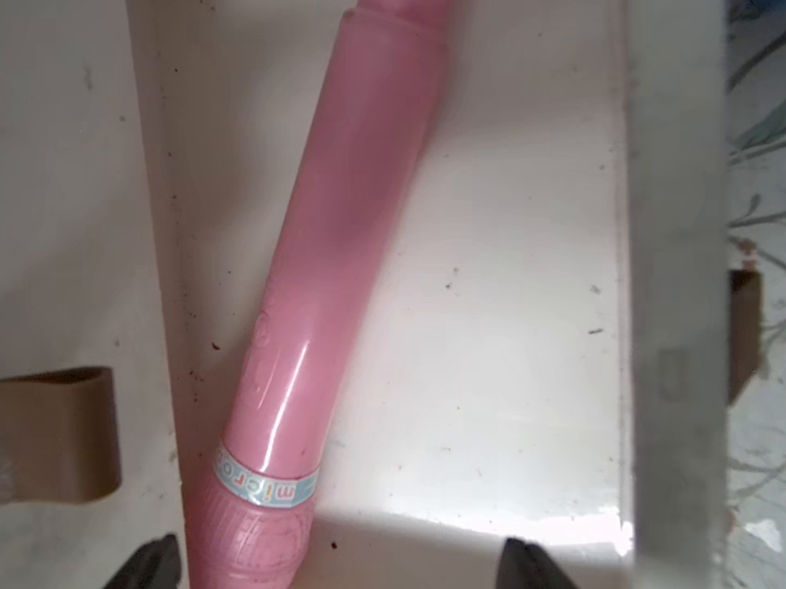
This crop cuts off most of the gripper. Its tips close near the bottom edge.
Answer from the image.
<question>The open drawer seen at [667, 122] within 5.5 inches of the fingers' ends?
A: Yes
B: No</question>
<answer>A: Yes</answer>
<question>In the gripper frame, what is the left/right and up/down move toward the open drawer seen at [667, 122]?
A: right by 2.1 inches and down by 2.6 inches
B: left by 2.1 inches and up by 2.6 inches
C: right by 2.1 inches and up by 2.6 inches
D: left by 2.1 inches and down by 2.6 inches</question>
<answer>C: right by 2.1 inches and up by 2.6 inches</answer>
